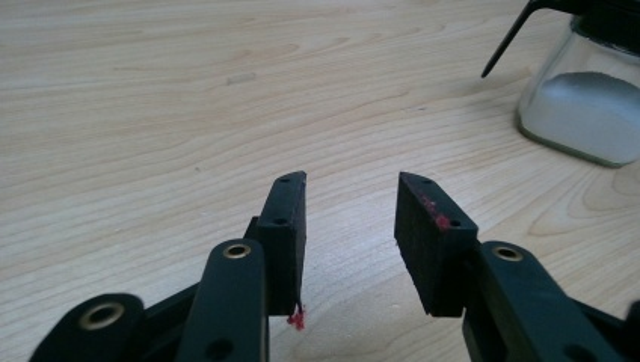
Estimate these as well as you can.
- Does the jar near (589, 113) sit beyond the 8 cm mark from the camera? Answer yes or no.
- Yes.
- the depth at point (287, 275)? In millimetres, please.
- I'd estimate 76 mm.
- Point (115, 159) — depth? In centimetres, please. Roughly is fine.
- It's 17 cm away.
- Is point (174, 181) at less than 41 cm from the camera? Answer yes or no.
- Yes.
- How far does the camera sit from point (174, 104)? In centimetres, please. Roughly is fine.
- 21 cm from the camera.
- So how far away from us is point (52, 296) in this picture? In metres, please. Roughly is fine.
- Around 0.12 m.
